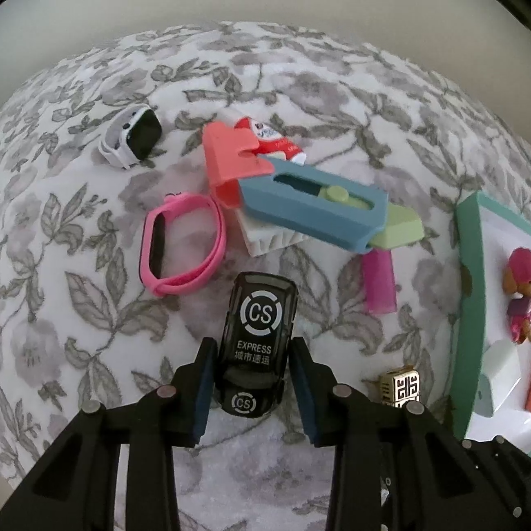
Q1. Is there more horizontal room between the flowered cloth at column 41, row 317 and the left edge of the photo than between it and the right edge?
A1. no

Q2. Is the claim 'the flowered cloth at column 41, row 317 is not on the right side of the photo' correct?
A2. yes

